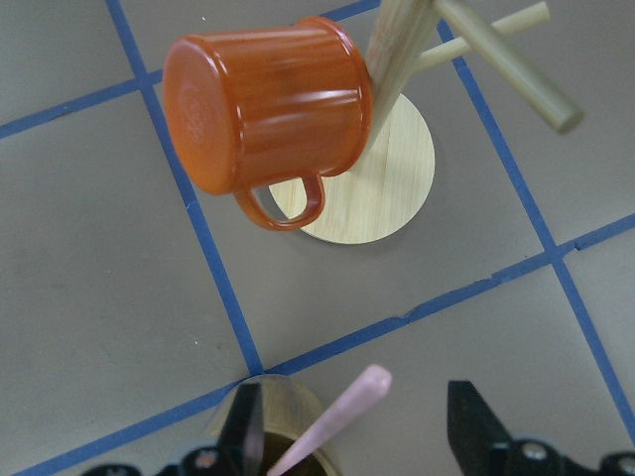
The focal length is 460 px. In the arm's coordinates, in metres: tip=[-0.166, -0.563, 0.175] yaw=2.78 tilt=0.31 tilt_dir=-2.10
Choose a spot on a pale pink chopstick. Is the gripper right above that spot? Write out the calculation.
Pale pink chopstick: pixel (337, 419)
Where the gripper would land: (353, 404)
Gap right in the image ≈ -0.007 m
Gap up in the image ≈ -0.002 m
Image right, in the arm's axes = (cos(yaw), sin(yaw)) = (cos(2.78), sin(2.78)) = (-0.935, 0.354)
Image up, in the arm's axes = (-sin(yaw), cos(yaw)) = (-0.354, -0.935)
Move = gap right · image right + gap up · image up = -0.007 · (-0.935, 0.354) + (-0.002) · (-0.354, -0.935) = (0.007, -0.001) m
Goal = tip + move = (-0.166, -0.563) + (0.007, -0.001) = (-0.159, -0.564) m
Distance to move = √(0.007² + (-0.001)²) = 0.007 m
Lined up (within 0.02 m)? 0.007 < 0.02, so yes
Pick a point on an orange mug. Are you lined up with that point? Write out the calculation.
Orange mug: pixel (269, 99)
Where the gripper would land: (353, 404)
Gap right in the image ≈ -0.029 m
Gap up in the image ≈ 0.114 m
Image right, in the arm's axes = (cos(yaw), sin(yaw)) = (cos(2.78), sin(2.78)) = (-0.935, 0.354)
Image up, in the arm's axes = (-sin(yaw), cos(yaw)) = (-0.354, -0.935)
Move = gap right · image right + gap up · image up = -0.029 · (-0.935, 0.354) + 0.114 · (-0.354, -0.935) = (-0.013, -0.117) m
Goal = tip + move = (-0.166, -0.563) + (-0.013, -0.117) = (-0.179, -0.680) m
Distance to move = √((-0.013)² + (-0.117)²) = 0.118 m
Lined up (within 0.02 m)? 0.118 ≥ 0.02, so no
